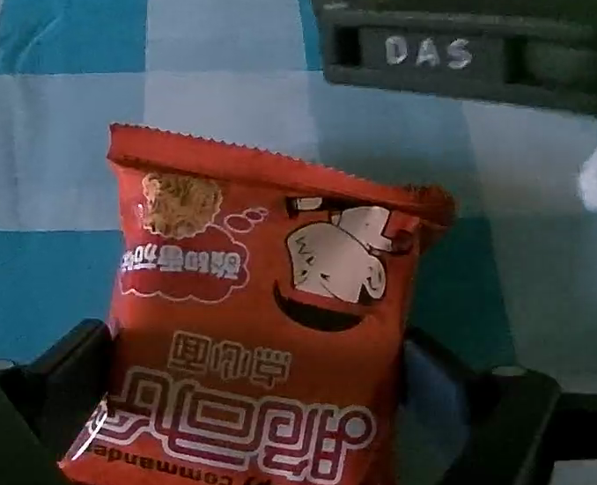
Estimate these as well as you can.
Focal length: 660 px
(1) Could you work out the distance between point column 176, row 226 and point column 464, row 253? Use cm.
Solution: 9.9
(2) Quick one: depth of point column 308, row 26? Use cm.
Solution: 22.1
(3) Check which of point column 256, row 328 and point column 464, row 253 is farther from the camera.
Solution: point column 464, row 253
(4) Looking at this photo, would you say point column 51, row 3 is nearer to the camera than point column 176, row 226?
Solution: Nope
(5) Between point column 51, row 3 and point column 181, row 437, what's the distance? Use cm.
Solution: 16.1
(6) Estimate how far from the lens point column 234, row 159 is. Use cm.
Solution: 13.5
